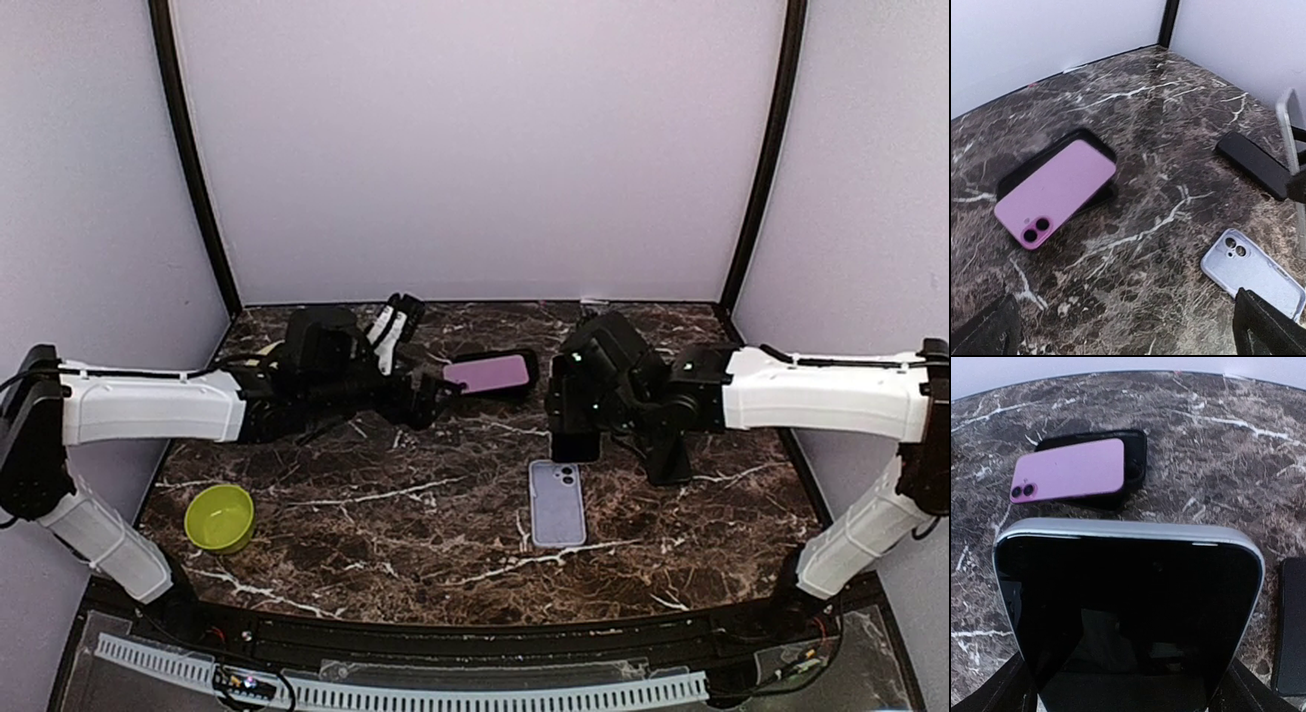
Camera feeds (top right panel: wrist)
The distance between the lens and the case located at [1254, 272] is 28.4 centimeters.
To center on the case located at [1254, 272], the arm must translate right.
